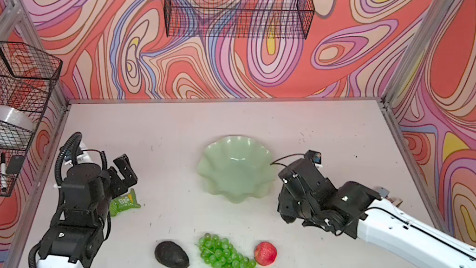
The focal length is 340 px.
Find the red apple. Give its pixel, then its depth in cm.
(265, 252), 83.4 cm
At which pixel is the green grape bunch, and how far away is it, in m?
(217, 251), 0.827 m
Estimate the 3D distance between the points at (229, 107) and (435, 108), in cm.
65.7
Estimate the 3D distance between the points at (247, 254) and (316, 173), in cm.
37.2
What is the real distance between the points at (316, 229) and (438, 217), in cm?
39.6
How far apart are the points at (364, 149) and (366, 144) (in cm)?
2.1
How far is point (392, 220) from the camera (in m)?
0.517
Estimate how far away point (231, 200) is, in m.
0.907
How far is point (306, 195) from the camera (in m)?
0.623
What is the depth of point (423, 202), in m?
0.995
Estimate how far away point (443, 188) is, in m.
0.994
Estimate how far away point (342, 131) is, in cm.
115.9
